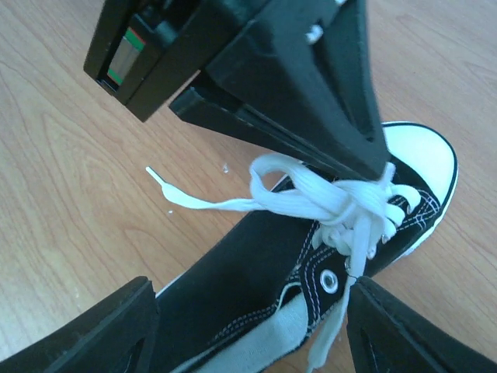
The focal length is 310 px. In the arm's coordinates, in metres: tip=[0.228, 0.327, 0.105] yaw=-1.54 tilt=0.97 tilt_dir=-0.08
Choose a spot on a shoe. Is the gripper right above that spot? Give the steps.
Shoe: pixel (276, 279)
Going straight down, the gripper lands at: (232, 314)
Offset right in the picture ≈ 0.023 m
Offset up in the picture ≈ 0.018 m
Picture right, in the arm's axes = (cos(yaw), sin(yaw)) = (cos(-1.54), sin(-1.54)) = (0.031, -1.000)
Picture up, in the arm's axes = (-sin(yaw), cos(yaw)) = (1.000, 0.031)
Move = offset right × picture right + offset up × picture up = 0.023 × (0.031, -1.000) + 0.018 × (1.000, 0.031) = (0.019, -0.022) m
Target = tip + move = (0.228, 0.327) + (0.019, -0.022) = (0.247, 0.305) m
Length of the move = √(0.019² + (-0.022)²) = 0.029 m
Lined up (within 0.02 m)? 0.029 ≥ 0.02, so no
